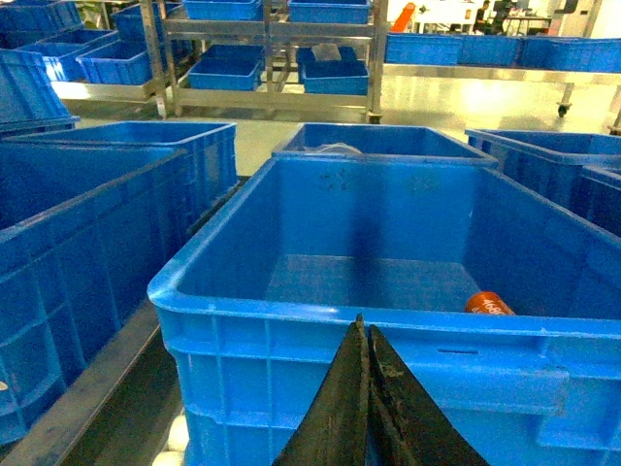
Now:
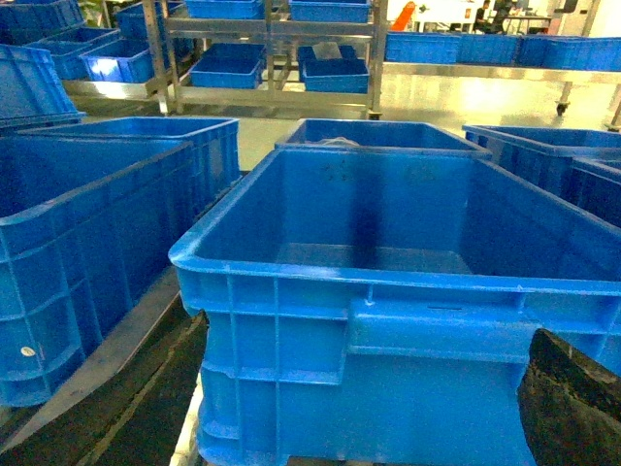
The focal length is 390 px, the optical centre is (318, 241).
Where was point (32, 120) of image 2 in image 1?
[23, 125]
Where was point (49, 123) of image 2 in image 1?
[40, 128]
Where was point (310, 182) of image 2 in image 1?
[309, 191]
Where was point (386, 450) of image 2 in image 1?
out of view
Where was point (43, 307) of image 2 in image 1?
[16, 337]
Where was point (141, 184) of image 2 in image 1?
[129, 197]
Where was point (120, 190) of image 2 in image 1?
[106, 205]
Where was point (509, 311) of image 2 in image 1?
[531, 355]
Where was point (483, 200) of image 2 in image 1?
[489, 211]
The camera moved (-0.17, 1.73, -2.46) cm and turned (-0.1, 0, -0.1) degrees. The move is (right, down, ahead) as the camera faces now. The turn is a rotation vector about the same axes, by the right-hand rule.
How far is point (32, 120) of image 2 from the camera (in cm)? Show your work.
In image 1: (23, 125)
Lens distortion: small
With the camera's turn undone = (23, 125) rotated by (0.1, 0, 0.1) degrees = (23, 124)
Disparity in x = 23 - 32 = -9 px, too small to triangulate
Depth by eye ~ 89.3 cm
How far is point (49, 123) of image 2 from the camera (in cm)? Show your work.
In image 1: (40, 128)
Lens distortion: small
With the camera's turn undone = (40, 128) rotated by (0.1, 0, 0.1) degrees = (40, 127)
Disparity in x = 40 - 49 = -9 px, too small to triangulate
Depth by eye ~ 94.8 cm
